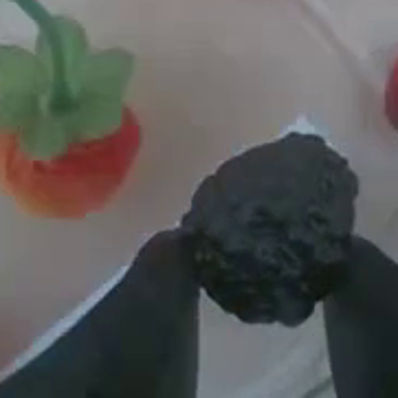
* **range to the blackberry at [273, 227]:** 9.8 cm
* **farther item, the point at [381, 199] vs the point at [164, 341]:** the point at [381, 199]
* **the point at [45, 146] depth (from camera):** 12.2 cm
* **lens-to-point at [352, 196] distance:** 10.7 cm
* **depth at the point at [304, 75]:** 14.0 cm
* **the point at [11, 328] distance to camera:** 14.7 cm
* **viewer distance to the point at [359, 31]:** 13.9 cm
